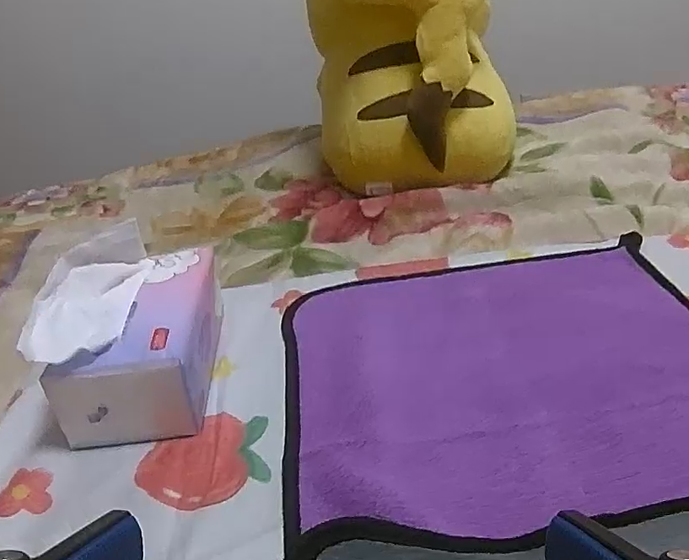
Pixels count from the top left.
### Give me the range from the camera to the point at 624,177. Measure in cm. A rough figure will do. Answer in JSON.
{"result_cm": 69}

### Give me the range from the camera to the point at 302,267. Measure in cm. A rough figure will do. Answer in JSON.
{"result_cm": 59}

### Give me the range from the camera to the point at 245,464. Measure in cm. A rough figure will do. Answer in JSON.
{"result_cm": 33}

### Give me the range from the camera to the point at 619,463. Measure in cm. A rough figure will do. Answer in JSON.
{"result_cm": 29}

### Give me the range from the camera to the point at 223,22. Measure in cm. A rough figure will do. Answer in JSON.
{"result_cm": 154}

### Give me the range from the camera to the point at 578,13. Measure in cm. A rough figure will do. Answer in JSON.
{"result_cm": 161}

